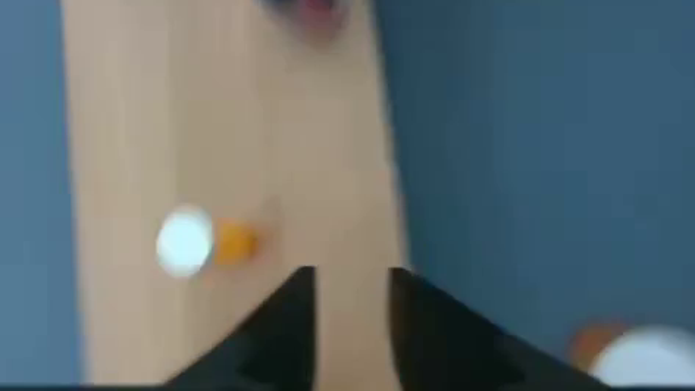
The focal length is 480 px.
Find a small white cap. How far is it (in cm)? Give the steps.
Pixel: (185, 234)
Endpoints: (156, 241), (212, 241)
Apparent size = 212 - 156 = 56 px
True size ~ 2.4 cm
Distance from the camera = focal length * true size / apparent size = 480 * 2.4 / 56 = 20.6 cm
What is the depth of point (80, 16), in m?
0.32
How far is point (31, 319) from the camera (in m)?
0.39
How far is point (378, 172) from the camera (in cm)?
25.8
